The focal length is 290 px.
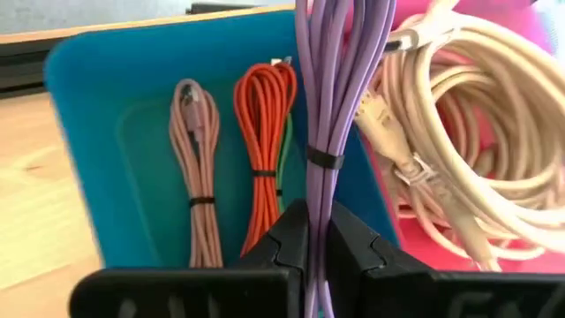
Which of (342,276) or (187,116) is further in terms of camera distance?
(187,116)

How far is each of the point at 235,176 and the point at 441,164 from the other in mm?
119

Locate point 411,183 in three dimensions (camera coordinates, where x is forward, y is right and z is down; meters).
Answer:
(0.157, 0.070, 0.012)

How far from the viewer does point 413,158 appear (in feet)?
0.492

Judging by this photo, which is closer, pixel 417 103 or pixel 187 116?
pixel 417 103

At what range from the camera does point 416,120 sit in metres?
0.141

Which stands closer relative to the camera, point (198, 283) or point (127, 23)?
point (198, 283)

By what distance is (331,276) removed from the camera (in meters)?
0.082

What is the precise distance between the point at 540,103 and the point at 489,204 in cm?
10.7

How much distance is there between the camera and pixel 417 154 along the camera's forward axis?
0.148 meters

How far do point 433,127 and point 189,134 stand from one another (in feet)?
0.455

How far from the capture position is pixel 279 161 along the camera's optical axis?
185mm

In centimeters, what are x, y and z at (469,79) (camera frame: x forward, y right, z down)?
(18.9, 12.3, -5.4)

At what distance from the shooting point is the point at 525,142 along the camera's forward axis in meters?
0.191

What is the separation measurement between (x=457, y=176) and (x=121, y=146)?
18.4cm

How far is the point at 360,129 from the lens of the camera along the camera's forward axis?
0.498 feet

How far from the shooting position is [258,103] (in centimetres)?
17.9
